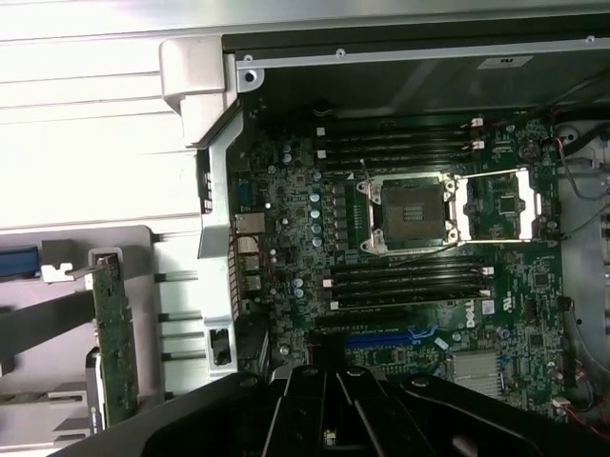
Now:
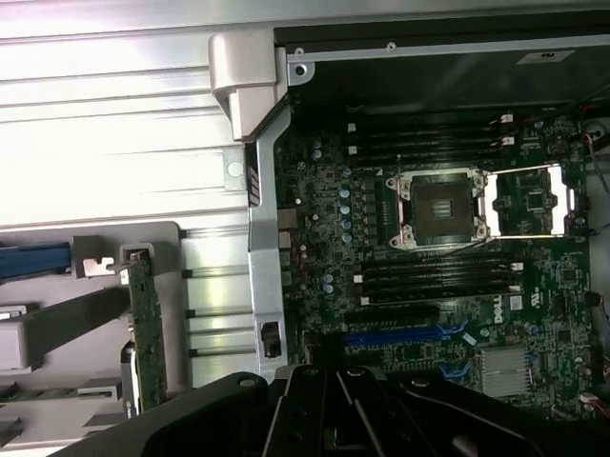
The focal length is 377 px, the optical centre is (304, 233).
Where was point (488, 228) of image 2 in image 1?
[459, 232]
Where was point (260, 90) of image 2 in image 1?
[210, 97]
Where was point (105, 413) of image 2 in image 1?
[76, 417]
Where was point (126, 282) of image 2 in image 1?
[90, 287]
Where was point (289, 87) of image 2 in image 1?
[238, 93]
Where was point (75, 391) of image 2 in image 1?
[46, 395]
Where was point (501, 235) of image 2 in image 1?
[472, 239]
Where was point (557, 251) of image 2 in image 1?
[529, 255]
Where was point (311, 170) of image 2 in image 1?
[281, 174]
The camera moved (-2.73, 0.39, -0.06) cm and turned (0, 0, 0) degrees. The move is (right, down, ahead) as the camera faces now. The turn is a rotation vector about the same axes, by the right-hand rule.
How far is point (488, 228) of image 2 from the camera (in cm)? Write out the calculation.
In image 1: (459, 232)
Lens distortion: small
Corrected for the turn = (459, 232) rotated by (0, 0, 0) degrees = (459, 232)
Shift in x = 459 − 488 = -29 px
Pixels from centre = 459 − 304 = 155 px
Depth = (focal length × move right − pixels from centre × move ahead) / shift = (377 × (-2.73) − 155 × (-0.06)) / (-29) = (-1029.21 − (-9.3)) / (-29) = -1019.91 / (-29) = 35.2 cm
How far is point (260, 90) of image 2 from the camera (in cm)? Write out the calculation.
In image 1: (210, 97)
Lens distortion: small
Corrected for the turn = (210, 97) rotated by (0, 0, 0) degrees = (210, 97)
Shift in x = 210 − 260 = -50 px
Pixels from centre = 210 − 304 = -94 px
Depth = (focal length × move right − pixels from centre × move ahead) / shift = (377 × (-2.73) − (-94) × (-0.06)) / (-50) = (-1029.21 − 5.64) / (-50) = -1034.85 / (-50) = 20.7 cm
